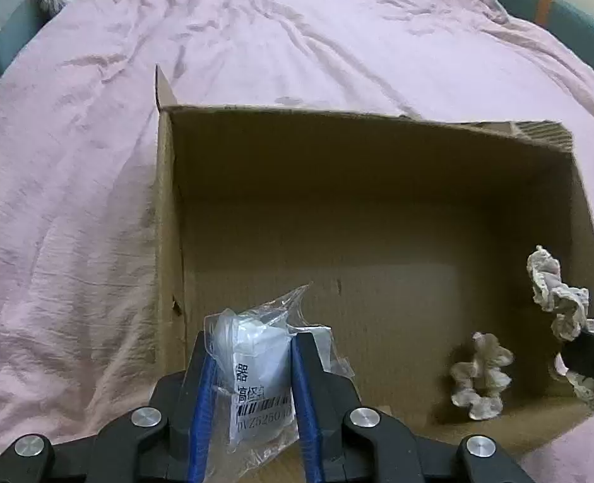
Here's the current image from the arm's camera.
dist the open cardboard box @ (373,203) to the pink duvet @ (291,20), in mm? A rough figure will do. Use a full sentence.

Going straight from the open cardboard box @ (373,203) to the pink duvet @ (291,20) covers 631 mm.

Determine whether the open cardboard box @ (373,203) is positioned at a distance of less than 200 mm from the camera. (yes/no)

no

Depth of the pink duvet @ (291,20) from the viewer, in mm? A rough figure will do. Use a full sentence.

The camera is separated from the pink duvet @ (291,20) by 740 mm.

